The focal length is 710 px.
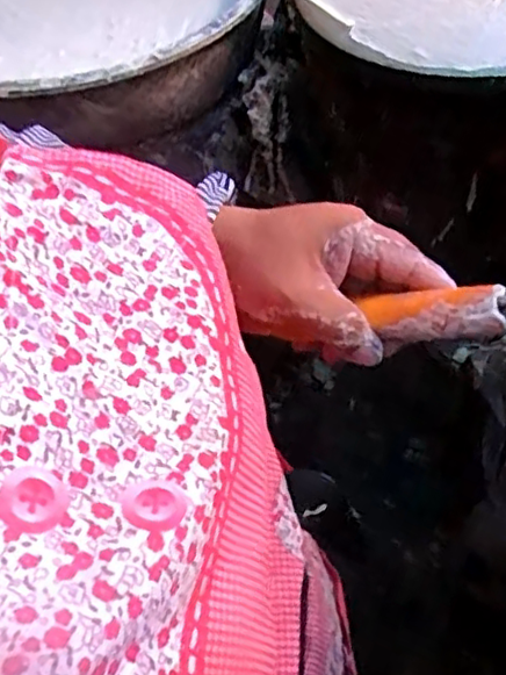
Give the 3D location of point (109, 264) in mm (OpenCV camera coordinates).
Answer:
(-43, -23, 232)

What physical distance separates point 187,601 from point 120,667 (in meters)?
0.025

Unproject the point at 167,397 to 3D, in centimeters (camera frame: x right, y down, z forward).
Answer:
(-2.4, 1.8, 21.7)

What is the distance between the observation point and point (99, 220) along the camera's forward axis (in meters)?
0.235

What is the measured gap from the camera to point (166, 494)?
19.7 cm

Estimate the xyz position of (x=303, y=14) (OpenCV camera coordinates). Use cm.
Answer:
(5.4, -33.5, 73.4)

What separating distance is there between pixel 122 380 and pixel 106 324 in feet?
0.063

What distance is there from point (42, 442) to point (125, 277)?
0.061 metres

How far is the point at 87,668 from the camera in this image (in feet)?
0.544

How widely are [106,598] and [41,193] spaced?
12.1 centimetres

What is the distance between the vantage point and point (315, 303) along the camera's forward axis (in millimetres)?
329

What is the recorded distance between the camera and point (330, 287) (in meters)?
0.332

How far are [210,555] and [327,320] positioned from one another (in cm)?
14.9

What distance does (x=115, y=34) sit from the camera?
1136 millimetres

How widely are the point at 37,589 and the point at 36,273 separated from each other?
0.290ft

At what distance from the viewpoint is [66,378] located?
205mm

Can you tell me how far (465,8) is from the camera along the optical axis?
0.663m

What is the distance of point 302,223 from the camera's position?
33.7cm
